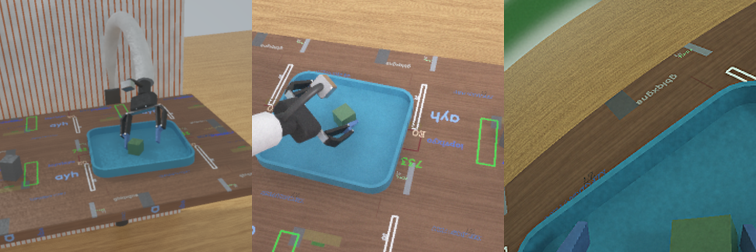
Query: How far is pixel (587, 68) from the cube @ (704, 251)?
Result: 7.7ft
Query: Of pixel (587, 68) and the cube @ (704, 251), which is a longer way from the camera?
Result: pixel (587, 68)
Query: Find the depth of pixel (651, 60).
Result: 6.3ft
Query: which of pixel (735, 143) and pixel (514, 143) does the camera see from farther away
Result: pixel (514, 143)
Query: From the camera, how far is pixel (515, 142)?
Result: 6.8ft
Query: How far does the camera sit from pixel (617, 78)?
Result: 6.4ft
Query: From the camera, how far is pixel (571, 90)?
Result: 7.2ft
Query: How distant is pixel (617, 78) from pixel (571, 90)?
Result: 1.6ft
